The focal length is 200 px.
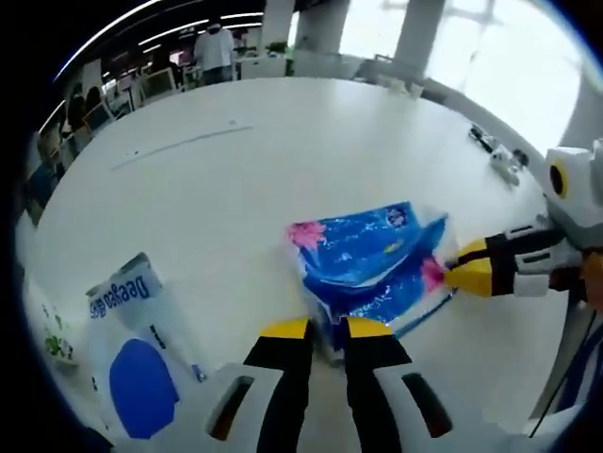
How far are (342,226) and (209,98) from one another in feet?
1.871

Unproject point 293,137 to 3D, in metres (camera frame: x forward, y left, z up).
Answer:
(0.274, 0.041, 0.143)

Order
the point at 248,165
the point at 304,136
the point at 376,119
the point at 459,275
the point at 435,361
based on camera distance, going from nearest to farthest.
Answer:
1. the point at 435,361
2. the point at 459,275
3. the point at 248,165
4. the point at 304,136
5. the point at 376,119

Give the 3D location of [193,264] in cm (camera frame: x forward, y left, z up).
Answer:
(13.5, 10.2, -2.5)

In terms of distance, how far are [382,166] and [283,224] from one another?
165 mm

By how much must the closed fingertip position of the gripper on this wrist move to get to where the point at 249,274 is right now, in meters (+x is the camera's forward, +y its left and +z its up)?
(0.015, 0.051, 0.020)

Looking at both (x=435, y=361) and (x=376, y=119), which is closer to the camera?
(x=435, y=361)

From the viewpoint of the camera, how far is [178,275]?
0.417ft

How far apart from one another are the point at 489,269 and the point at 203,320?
0.214 meters

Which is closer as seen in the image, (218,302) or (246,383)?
(246,383)

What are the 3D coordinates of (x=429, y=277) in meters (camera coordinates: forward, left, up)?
(0.150, -0.092, -0.038)

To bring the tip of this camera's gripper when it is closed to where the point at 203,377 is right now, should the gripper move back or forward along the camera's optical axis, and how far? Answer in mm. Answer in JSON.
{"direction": "back", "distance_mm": 42}

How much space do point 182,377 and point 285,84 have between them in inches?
29.81

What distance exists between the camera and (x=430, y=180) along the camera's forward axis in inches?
10.11

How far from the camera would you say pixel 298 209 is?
185 mm

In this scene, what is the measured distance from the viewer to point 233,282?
13.3 cm

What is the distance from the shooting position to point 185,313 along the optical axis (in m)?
0.111

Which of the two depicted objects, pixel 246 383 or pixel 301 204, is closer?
pixel 246 383

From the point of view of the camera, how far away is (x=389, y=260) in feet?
0.487

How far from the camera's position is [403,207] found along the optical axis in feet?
0.621

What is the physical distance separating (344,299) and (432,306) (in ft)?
0.263

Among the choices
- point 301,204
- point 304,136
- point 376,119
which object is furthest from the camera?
point 376,119

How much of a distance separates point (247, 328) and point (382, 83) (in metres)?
1.900

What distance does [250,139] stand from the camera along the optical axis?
0.260 metres

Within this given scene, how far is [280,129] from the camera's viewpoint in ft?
0.942

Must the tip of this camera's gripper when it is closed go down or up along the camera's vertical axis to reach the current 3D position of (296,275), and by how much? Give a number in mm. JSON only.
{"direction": "up", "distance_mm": 20}

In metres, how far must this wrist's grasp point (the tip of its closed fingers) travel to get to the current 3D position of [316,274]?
0.026
